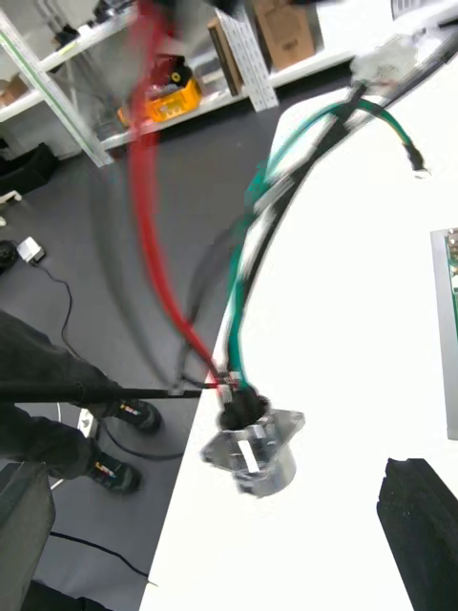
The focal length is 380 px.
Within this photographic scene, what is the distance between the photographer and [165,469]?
1298 mm

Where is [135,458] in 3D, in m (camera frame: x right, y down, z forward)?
(-0.335, 0.572, 1.376)

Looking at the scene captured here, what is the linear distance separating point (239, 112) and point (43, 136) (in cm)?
168.3

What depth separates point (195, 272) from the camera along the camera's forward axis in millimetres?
1759

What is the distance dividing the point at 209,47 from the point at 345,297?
2.411 metres

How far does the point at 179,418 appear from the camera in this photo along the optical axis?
139.6 cm

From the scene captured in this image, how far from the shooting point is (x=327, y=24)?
2009mm

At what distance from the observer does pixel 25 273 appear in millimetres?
2552

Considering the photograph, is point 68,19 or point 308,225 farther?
point 68,19

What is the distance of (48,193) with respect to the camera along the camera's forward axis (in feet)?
10.777

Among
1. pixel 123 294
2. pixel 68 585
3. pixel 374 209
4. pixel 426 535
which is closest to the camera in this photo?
pixel 426 535

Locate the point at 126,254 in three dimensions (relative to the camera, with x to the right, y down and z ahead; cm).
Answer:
(-55.8, -27.9, 210.6)

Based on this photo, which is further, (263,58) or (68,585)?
(263,58)

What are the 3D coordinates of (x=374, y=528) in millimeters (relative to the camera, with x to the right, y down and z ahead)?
(127, 192, 316)

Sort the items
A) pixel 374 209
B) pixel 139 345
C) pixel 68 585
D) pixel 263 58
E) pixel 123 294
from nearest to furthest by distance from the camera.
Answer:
pixel 374 209 < pixel 68 585 < pixel 139 345 < pixel 123 294 < pixel 263 58

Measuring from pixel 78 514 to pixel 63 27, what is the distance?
105.94 inches

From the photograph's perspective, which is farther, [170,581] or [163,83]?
[163,83]

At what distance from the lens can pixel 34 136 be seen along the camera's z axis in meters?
3.099

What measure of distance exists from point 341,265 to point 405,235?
9.3 cm

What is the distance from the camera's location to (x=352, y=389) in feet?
1.317

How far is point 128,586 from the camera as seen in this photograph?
43.71 inches

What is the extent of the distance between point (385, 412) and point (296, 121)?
25.28 inches

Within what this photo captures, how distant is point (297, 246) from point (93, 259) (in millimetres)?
1903
